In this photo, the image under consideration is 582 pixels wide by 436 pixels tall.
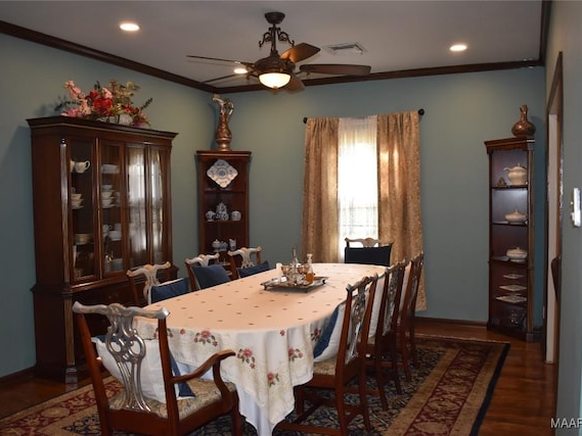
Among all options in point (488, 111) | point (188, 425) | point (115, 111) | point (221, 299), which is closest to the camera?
point (188, 425)

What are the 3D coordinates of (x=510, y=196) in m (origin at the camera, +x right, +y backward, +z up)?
(2.26, -5.63, 0.22)

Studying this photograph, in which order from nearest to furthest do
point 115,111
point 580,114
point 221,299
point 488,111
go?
point 580,114 → point 221,299 → point 115,111 → point 488,111

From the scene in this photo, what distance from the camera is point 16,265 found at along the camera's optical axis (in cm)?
432

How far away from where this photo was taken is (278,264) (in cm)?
422

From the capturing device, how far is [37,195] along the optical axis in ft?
14.4

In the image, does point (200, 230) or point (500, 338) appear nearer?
point (500, 338)

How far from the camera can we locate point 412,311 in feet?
13.9

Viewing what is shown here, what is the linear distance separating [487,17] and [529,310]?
2.72 metres

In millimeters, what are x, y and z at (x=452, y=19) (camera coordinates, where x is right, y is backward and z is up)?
(1254, -4258, 1541)

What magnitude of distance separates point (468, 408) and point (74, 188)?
336cm

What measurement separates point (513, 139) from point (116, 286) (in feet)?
12.8

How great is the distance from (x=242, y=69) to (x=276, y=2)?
217 cm

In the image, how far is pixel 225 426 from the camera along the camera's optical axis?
3384 mm

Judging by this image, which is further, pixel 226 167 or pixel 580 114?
pixel 226 167

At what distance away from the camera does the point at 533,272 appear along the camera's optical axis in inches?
206

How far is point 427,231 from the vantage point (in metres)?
6.00

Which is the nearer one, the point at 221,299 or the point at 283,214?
the point at 221,299

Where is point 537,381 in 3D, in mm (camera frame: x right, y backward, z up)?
(1829, -4072, -1215)

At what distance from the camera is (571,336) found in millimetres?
2132

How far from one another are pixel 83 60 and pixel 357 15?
2517 millimetres

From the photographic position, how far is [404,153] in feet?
19.6

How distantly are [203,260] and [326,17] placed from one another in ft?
7.00
